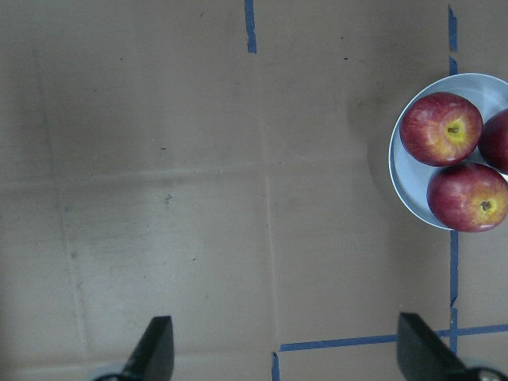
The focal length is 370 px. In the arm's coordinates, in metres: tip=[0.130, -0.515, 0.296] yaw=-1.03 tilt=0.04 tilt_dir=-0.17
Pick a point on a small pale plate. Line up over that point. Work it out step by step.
Small pale plate: pixel (486, 91)
Where the gripper would land: (261, 221)
Error right in the image: about 0.264 m
Error up in the image: about 0.148 m
Image right, in the arm's axes = (cos(yaw), sin(yaw)) = (cos(-1.03), sin(-1.03)) = (0.515, -0.857)
Image up, in the arm's axes = (-sin(yaw), cos(yaw)) = (0.857, 0.515)
Move = error right * image right + error up * image up = 0.264 * (0.515, -0.857) + 0.148 * (0.857, 0.515) = (0.263, -0.150) m
Target = tip + move = (0.130, -0.515) + (0.263, -0.150) = (0.393, -0.665) m
Length of the move = sqrt(0.263^2 + (-0.150)^2) = 0.303 m
Lined up before the move (within 0.02 m)? 0.303 >= 0.02, so no
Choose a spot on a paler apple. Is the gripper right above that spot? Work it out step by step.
Paler apple: pixel (441, 125)
Where the gripper would land: (261, 221)
Error right in the image: about 0.181 m
Error up in the image: about 0.105 m
Image right, in the arm's axes = (cos(yaw), sin(yaw)) = (cos(-1.03), sin(-1.03)) = (0.515, -0.857)
Image up, in the arm's axes = (-sin(yaw), cos(yaw)) = (0.857, 0.515)
Move = error right * image right + error up * image up = 0.181 * (0.515, -0.857) + 0.105 * (0.857, 0.515) = (0.183, -0.101) m
Target = tip + move = (0.130, -0.515) + (0.183, -0.101) = (0.313, -0.616) m
Length of the move = sqrt(0.183^2 + (-0.101)^2) = 0.209 m
Lined up (within 0.02 m)? 0.209 >= 0.02, so no
